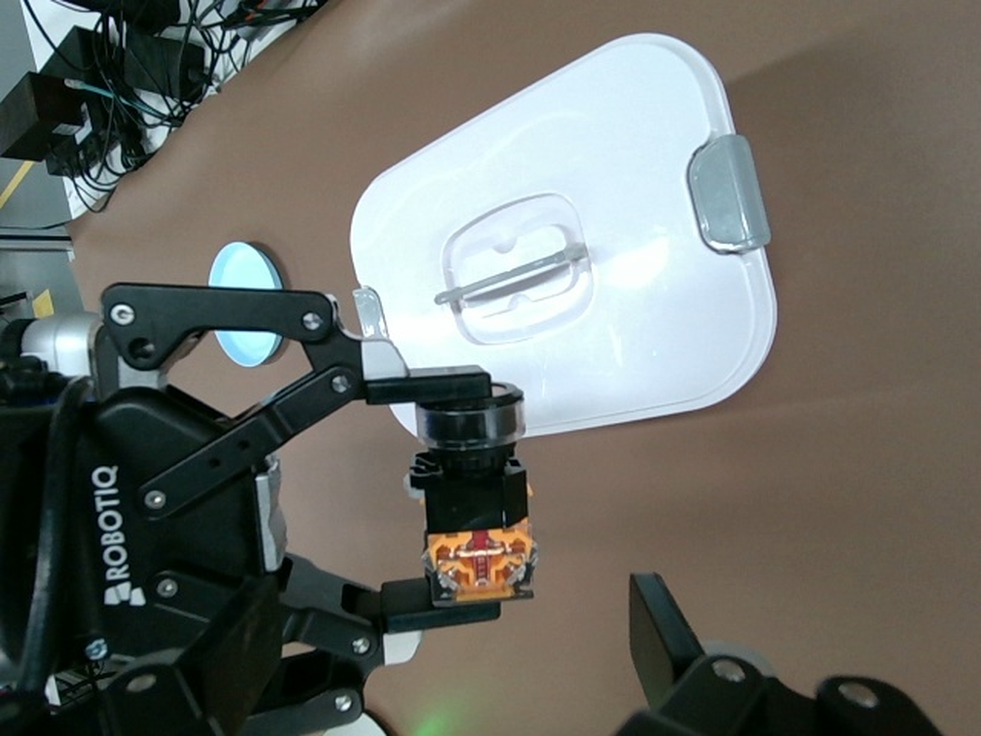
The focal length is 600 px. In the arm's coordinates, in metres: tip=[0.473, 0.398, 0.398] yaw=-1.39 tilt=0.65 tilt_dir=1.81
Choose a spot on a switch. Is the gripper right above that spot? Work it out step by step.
Switch: at (477, 514)
Going straight down, the gripper lands at: (774, 380)
Offset right in the picture ≈ -0.020 m
Offset up in the picture ≈ 0.004 m
Picture right, in the arm's axes = (cos(yaw), sin(yaw)) = (cos(-1.39), sin(-1.39)) = (0.180, -0.984)
Picture up, in the arm's axes = (-sin(yaw), cos(yaw)) = (0.984, 0.180)
Move = offset right × picture right + offset up × picture up = -0.020 × (0.180, -0.984) + 0.004 × (0.984, 0.180) = (0.000, 0.020) m
Goal = tip + move = (0.473, 0.398) + (0.000, 0.020) = (0.473, 0.418) m
Length of the move = √(0.000² + 0.020²) = 0.02000 m
Lined up (within 0.02 m)? 0.02000 ≥ 0.02, so no
